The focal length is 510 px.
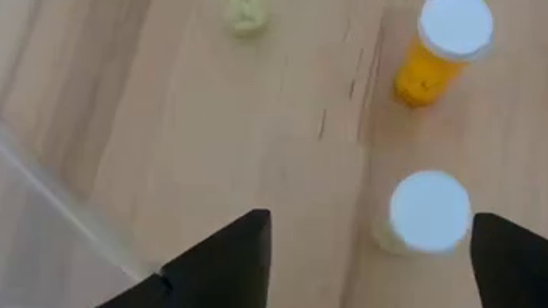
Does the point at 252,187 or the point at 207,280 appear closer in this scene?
the point at 207,280

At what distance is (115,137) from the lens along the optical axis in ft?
0.729

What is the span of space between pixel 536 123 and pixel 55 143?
0.695 feet

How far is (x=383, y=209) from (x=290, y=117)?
0.057 m

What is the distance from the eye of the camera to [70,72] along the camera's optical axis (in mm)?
229

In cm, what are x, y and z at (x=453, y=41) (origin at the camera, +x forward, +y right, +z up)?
(16.4, 6.1, 3.8)

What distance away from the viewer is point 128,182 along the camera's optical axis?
21.8cm

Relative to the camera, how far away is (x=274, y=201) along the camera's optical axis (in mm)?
215

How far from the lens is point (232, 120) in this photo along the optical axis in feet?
0.731

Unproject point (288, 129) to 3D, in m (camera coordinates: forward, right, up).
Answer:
(0.222, 0.007, 0.011)

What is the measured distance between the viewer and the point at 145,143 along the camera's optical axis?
221 mm

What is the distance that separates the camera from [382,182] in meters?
0.216

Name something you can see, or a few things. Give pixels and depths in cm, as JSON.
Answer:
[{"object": "small bottle", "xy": [428, 210], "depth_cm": 15.2}]

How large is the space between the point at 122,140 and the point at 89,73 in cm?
3.4

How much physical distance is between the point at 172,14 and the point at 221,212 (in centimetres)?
9.3

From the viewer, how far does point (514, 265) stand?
82mm

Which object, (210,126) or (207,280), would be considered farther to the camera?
(210,126)

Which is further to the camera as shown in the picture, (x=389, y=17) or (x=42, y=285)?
(x=389, y=17)
